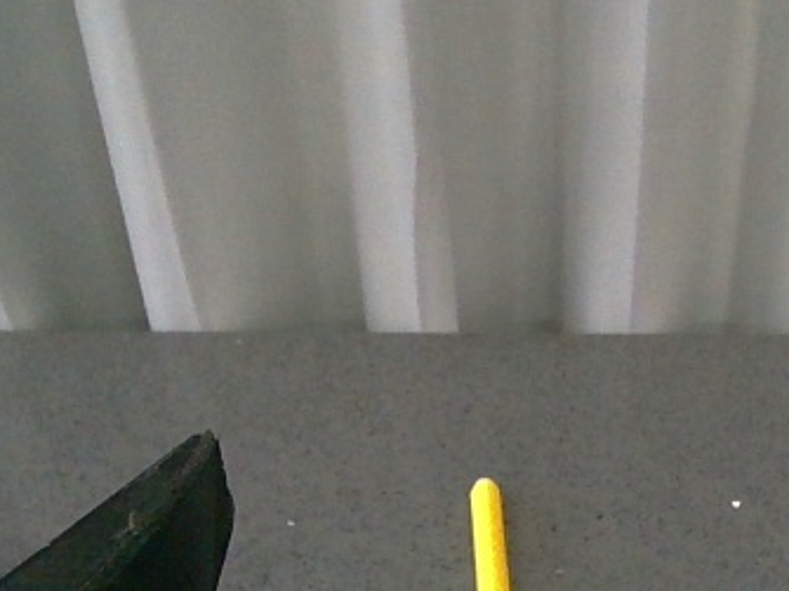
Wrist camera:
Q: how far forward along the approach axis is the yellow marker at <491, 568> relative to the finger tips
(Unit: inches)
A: 9.2 inches
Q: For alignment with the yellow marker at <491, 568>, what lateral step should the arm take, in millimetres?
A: 23 millimetres to the left
